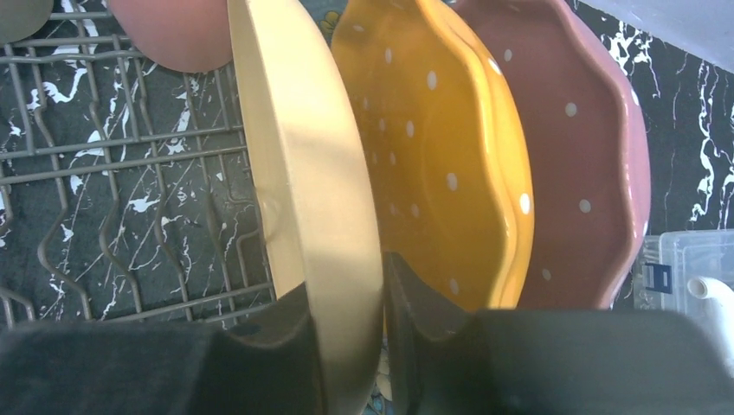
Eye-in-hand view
camera to the pale yellow plate at (306,159) distance pls
A. 0.10 meters
B. 0.18 meters
Answer: A. 0.10 meters
